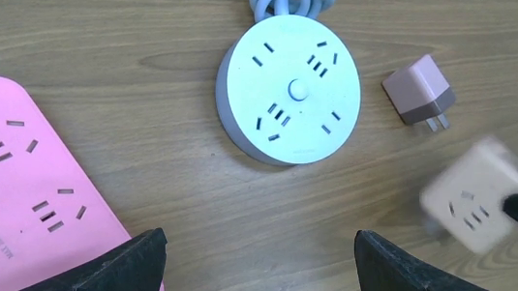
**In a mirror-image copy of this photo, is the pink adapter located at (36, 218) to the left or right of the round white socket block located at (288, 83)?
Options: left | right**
right

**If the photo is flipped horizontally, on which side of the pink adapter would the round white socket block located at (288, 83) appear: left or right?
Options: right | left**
left

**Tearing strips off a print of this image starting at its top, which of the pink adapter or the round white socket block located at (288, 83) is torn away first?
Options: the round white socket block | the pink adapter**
the round white socket block

